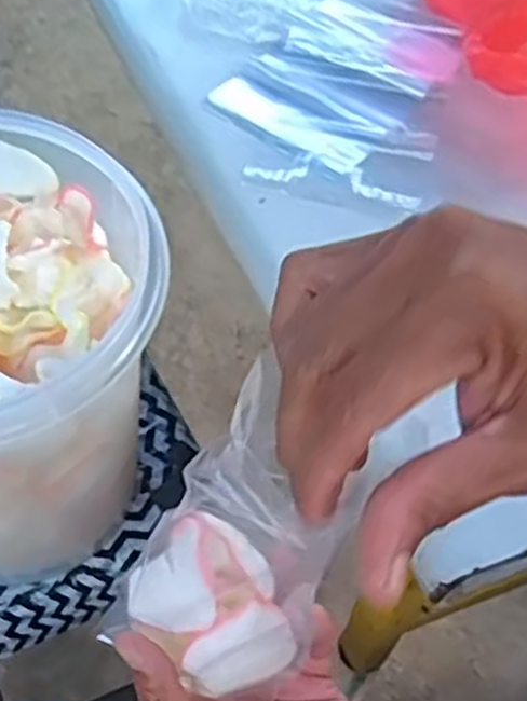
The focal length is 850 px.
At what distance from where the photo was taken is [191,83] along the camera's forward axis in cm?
66.2

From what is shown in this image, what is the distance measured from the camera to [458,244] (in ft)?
0.815

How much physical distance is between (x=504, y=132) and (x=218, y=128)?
197 millimetres

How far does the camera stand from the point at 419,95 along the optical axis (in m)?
0.646

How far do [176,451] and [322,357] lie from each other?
47.2 cm

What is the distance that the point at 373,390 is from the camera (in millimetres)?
243

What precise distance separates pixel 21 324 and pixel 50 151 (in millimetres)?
116

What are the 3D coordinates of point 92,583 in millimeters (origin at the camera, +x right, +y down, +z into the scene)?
(-136, 186, 643)

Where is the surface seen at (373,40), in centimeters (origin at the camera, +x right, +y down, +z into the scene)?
(7.7, -22.4, 68.1)

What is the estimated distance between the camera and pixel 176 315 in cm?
138.1

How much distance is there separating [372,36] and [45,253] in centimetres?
31.5

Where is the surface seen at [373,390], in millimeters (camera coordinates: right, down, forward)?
(30, 12, 243)

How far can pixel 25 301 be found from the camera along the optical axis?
0.533m

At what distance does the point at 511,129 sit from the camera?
632mm

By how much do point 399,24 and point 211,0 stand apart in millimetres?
146

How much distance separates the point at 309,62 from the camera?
66.6 cm

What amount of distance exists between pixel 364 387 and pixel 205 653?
0.564 feet

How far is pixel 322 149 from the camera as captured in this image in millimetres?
623
